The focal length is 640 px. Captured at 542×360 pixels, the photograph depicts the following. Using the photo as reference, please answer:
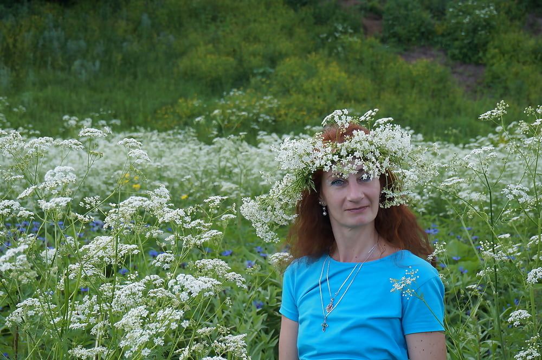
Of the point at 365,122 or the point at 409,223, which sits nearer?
the point at 409,223

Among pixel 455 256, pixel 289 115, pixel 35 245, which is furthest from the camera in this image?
pixel 289 115

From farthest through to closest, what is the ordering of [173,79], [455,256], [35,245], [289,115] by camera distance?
[173,79] → [289,115] → [455,256] → [35,245]

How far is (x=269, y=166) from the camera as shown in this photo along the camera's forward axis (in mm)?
7188

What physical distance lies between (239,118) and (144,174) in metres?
4.45

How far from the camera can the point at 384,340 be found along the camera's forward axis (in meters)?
2.57

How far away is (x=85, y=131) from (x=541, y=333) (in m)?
2.39

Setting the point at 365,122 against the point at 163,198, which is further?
the point at 365,122

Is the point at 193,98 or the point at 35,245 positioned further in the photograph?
the point at 193,98

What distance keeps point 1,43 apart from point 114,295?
45.9 feet

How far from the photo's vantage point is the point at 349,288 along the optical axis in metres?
2.71

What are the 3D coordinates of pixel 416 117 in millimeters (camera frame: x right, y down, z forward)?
(2700, -1162, 11828)

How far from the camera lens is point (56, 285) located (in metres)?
2.48

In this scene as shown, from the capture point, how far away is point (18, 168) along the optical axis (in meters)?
3.03

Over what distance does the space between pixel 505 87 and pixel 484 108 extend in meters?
1.88

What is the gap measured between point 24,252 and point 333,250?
4.47ft

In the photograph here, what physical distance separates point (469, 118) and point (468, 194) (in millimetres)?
7179

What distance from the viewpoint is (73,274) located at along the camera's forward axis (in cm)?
262

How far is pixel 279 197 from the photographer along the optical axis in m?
2.91

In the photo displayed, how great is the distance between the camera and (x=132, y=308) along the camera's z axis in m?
2.39

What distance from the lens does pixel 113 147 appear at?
812cm

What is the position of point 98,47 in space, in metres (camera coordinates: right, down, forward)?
(-4.06, -3.11, 15.02)

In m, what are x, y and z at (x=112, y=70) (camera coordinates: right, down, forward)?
(-3.58, -2.48, 14.38)
